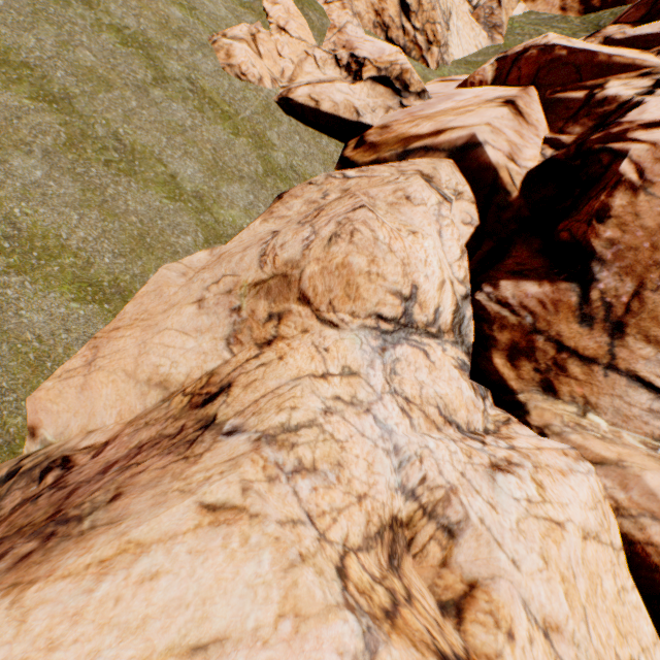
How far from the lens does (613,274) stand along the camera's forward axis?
19.1 ft

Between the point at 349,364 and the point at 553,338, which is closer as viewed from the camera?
the point at 349,364

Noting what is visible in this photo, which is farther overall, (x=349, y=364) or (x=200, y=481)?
(x=349, y=364)

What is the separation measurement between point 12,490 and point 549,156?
43.8ft

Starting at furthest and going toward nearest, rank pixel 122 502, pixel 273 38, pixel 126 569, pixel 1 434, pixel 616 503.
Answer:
pixel 273 38 → pixel 1 434 → pixel 616 503 → pixel 122 502 → pixel 126 569

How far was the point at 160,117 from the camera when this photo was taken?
27.8 feet

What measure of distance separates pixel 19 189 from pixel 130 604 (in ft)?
26.6

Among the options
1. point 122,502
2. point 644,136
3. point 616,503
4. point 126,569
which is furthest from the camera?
point 644,136

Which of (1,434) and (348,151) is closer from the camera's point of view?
(1,434)

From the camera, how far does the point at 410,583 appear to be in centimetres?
327

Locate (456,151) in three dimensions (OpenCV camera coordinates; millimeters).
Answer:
(3421, -4846, 8938)

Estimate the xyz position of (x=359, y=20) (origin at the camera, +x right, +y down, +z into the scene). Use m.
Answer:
(1.25, -13.21, 14.07)

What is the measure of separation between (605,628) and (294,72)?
49.5ft

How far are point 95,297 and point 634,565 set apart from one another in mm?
9962

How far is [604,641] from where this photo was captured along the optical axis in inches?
144

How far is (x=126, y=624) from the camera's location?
1938mm

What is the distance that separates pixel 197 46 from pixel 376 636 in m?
13.6

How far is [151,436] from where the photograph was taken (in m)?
4.54

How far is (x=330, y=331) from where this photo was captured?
5.71m

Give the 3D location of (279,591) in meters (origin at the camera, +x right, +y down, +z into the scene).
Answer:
(-0.32, 1.69, 2.13)

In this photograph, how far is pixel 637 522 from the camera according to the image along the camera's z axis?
15.8 ft

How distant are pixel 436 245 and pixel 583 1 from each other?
27.6 metres

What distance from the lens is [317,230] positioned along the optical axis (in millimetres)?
6234
